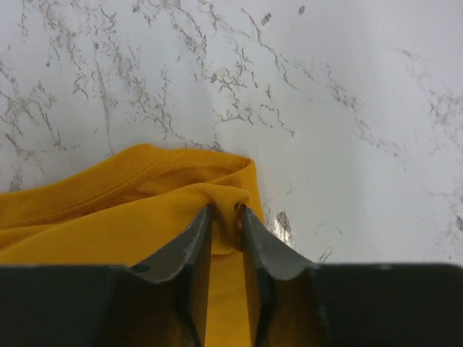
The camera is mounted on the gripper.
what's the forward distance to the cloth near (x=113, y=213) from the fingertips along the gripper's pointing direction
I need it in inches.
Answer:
About 0.3 in
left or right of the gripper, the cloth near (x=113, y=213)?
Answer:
Left
